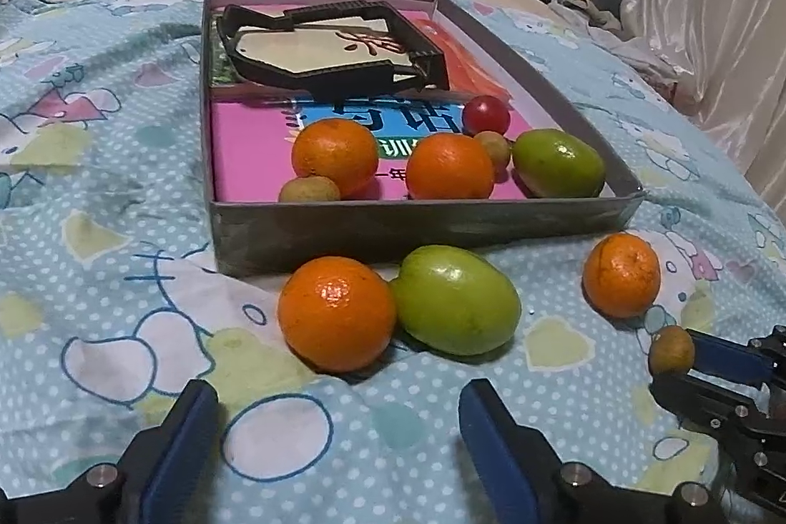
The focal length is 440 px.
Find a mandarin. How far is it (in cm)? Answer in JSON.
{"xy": [335, 305], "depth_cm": 13.6}
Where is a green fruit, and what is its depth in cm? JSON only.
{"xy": [458, 305], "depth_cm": 14.7}
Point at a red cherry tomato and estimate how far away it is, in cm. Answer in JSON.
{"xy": [486, 114], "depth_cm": 23.4}
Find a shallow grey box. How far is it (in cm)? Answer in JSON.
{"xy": [256, 237], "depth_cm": 15.4}
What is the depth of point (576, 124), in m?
0.248
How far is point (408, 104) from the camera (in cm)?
25.9
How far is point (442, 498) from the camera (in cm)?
12.2
